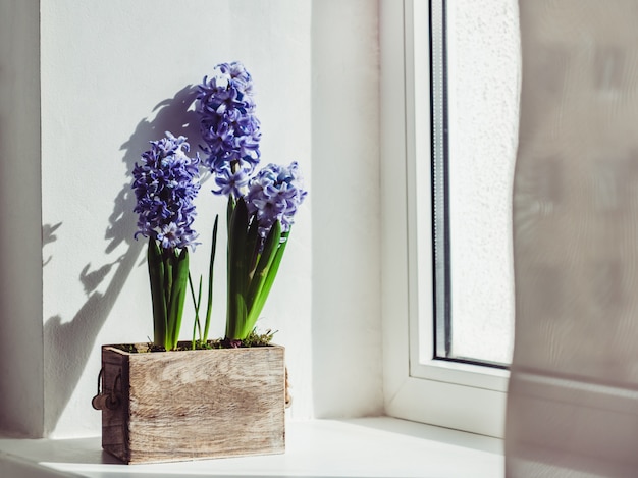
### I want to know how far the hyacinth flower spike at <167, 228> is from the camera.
1.45 m

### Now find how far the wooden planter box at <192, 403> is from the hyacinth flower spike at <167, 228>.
0.20 m

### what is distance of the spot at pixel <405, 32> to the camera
1.71 m

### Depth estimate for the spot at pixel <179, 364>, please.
1.42 m

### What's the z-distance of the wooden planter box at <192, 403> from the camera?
1.42 m

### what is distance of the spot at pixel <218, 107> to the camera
1.51 m

